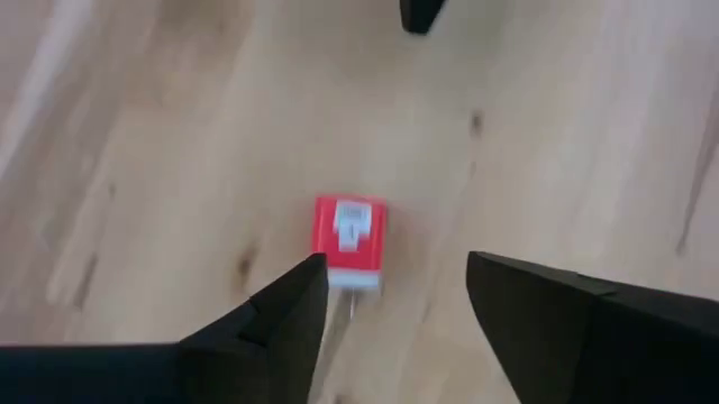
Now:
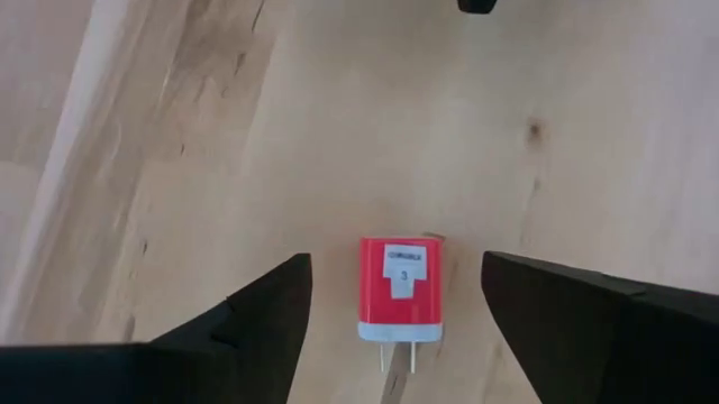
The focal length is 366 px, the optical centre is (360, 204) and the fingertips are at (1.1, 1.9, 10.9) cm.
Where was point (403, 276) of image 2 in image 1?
[350, 229]
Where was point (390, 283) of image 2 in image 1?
[338, 235]
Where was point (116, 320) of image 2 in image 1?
[78, 256]
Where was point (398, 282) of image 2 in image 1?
[345, 234]
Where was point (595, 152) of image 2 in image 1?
[524, 143]
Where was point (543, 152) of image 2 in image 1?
[481, 139]
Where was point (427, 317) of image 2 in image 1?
[368, 265]
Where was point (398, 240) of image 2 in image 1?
[348, 199]
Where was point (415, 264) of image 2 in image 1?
[361, 220]
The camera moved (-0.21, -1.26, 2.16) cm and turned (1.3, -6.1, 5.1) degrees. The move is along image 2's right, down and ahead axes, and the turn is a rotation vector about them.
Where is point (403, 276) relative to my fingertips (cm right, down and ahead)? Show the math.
In image 1: (350, 229)
Lens distortion: small
Without the rotation = (350, 229) rotated by (-1.3, 6.1, -5.1) degrees = (392, 236)
Shift in y = 236 - 276 = -40 px
Pixels from centre = 236 - 204 = 32 px
Depth = (focal length · move down - pixels from centre · move ahead) / shift = (366 · (-1.26) - 32 · 2.16) / (-40) = (-461.16 - 69.12) / (-40) = -530.28 / (-40) = 13.3 cm
Right of the camera = (x - centre x) · depth / focal length = (403 - 360) · 13.3 / 366 = 1.6 cm
Down from the camera = (y - centre y) · depth / focal length = (276 - 204) · 13.3 / 366 = 2.6 cm
Offset = (right, down, depth) - fingertips = (1.6, 2.6, 13.3) - (1.1, 1.9, 10.9) = (0.5, 0.7, 2.4) cm
Between the fingers? no
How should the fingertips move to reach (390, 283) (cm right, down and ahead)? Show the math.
In image 1: (338, 235)
Lens distortion: small
Without the rotation = (338, 235) rotated by (-1.3, 6.1, -5.1) degrees = (380, 243)
Shift in y = 243 - 283 = -40 px
Pixels from centre = 243 - 204 = 39 px
Depth = (focal length · move down - pixels from centre · move ahead) / shift = (366 · (-1.26) - 39 · 2.16) / (-40) = (-461.16 - 84.24) / (-40) = -545.4 / (-40) = 13.6 cm
Right of the camera = (x - centre x) · depth / focal length = (390 - 360) · 13.6 / 366 = 1.1 cm
Down from the camera = (y - centre y) · depth / focal length = (283 - 204) · 13.6 / 366 = 2.9 cm
Offset = (right, down, depth) - fingertips = (1.1, 2.9, 13.6) - (1.1, 1.9, 10.9) = (0.0, 1.0, 2.7) cm
Between the fingers? no
